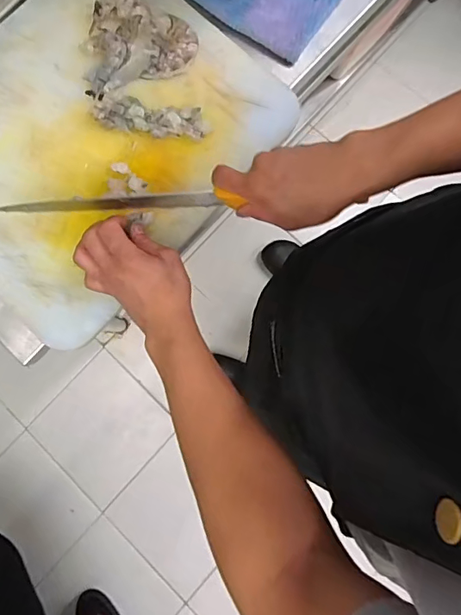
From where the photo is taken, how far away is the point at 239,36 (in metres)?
0.553

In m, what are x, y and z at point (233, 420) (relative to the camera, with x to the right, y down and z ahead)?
(0.000, 0.082, 0.378)

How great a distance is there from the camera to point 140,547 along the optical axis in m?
1.345

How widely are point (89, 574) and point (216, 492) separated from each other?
3.655 ft

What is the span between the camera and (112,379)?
4.432ft

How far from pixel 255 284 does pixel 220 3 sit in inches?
32.79

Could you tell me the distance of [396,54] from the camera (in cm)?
157.5

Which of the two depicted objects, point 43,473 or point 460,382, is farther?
point 43,473

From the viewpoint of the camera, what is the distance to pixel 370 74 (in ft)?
4.688

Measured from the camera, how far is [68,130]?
1.662 feet

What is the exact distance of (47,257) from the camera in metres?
0.498

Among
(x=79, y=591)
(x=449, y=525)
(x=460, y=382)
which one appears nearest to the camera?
(x=449, y=525)

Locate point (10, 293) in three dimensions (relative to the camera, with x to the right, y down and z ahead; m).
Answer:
(-0.235, -0.015, 0.494)

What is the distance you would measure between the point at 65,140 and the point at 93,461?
1036mm

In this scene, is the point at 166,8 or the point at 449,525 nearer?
the point at 449,525

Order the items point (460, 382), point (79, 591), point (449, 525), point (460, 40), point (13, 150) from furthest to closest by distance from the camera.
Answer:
point (460, 40), point (79, 591), point (13, 150), point (460, 382), point (449, 525)

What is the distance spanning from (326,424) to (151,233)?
27.3 centimetres

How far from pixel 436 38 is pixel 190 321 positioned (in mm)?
1577

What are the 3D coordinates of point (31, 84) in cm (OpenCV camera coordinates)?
(-22.9, -25.7, 50.6)

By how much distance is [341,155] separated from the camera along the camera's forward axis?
0.383 m

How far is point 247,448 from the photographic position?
36.4cm

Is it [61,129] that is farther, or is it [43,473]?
[43,473]

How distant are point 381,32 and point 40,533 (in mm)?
1536
